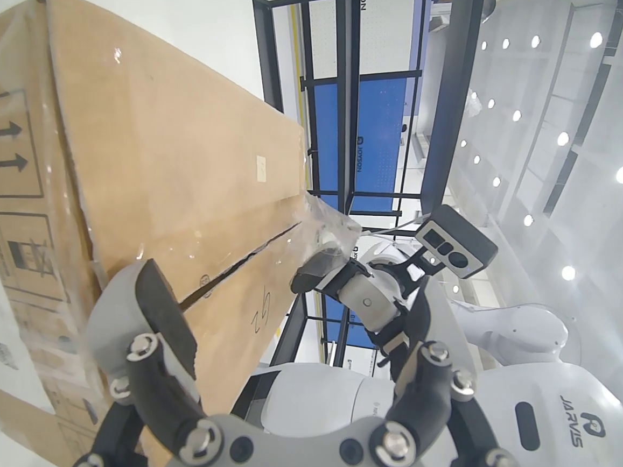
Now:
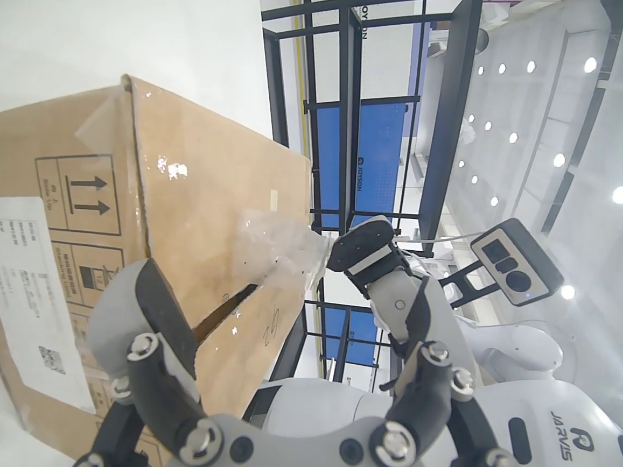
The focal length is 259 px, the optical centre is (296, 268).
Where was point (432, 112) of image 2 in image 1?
[434, 90]
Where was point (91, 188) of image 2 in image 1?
[7, 137]
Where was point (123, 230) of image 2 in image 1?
[45, 190]
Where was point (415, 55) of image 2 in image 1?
[417, 27]
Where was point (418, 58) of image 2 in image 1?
[420, 30]
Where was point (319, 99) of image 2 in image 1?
[316, 75]
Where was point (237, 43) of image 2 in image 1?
[222, 4]
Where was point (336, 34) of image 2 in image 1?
[332, 0]
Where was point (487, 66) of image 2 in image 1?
[490, 41]
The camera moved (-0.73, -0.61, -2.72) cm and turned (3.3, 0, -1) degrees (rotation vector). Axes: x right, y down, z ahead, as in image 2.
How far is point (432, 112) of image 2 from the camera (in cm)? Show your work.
In image 1: (434, 90)
Lens distortion: too large to triangulate
Estimated depth ≈ 292.3 cm
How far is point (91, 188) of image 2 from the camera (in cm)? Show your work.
In image 1: (7, 137)
Lens distortion: too large to triangulate
Estimated depth ≈ 10.5 cm
